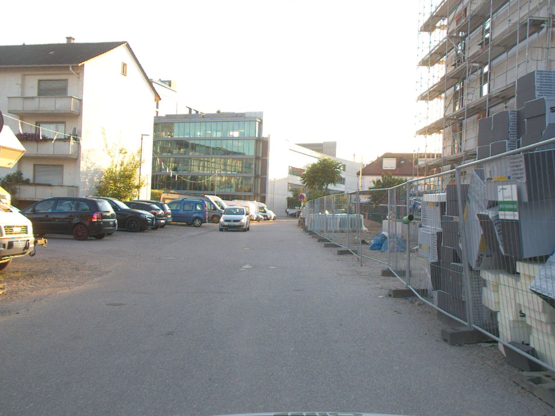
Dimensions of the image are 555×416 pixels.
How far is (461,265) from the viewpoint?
6927 mm

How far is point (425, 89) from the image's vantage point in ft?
112

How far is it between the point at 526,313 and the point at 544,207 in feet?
3.92

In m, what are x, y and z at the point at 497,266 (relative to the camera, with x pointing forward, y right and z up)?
(6.39, 2.53, -0.63)

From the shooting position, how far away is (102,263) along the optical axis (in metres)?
14.7

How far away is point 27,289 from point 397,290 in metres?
6.41

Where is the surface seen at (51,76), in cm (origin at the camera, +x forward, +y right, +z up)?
(3852, -1545, 856)

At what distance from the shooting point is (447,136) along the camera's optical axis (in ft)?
104

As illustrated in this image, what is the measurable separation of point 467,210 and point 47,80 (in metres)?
37.7

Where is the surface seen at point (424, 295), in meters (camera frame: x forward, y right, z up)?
(8.64, 2.27, -1.29)

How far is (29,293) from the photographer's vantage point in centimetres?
934

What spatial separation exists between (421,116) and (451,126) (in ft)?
11.0

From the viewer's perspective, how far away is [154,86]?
152 feet

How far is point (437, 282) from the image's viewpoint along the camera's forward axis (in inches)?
311

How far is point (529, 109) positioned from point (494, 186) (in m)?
2.26

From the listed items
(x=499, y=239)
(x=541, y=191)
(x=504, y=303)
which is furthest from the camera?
(x=504, y=303)

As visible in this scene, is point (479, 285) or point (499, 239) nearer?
point (499, 239)

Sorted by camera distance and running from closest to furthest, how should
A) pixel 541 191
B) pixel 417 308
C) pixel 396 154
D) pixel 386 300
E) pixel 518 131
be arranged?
pixel 541 191 < pixel 518 131 < pixel 417 308 < pixel 386 300 < pixel 396 154

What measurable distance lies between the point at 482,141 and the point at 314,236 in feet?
66.8

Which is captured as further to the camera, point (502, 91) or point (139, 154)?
point (139, 154)

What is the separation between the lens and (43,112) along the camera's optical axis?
37.3m

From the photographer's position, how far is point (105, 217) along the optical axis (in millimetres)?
22519

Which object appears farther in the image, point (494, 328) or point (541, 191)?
point (494, 328)
